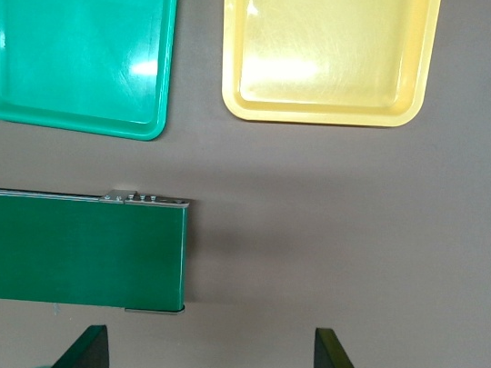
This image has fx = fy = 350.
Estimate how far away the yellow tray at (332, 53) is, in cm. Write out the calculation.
True span ≈ 26.6 cm
Edge pixels: (223, 58), (430, 58)
Span in the image = 430 - 223 = 207 px
Depth = focal length · true span / span in the image = 350 · 26.6 / 207 = 45.0 cm
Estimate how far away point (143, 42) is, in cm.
46.6
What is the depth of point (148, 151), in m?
0.502
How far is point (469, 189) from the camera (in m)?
0.516
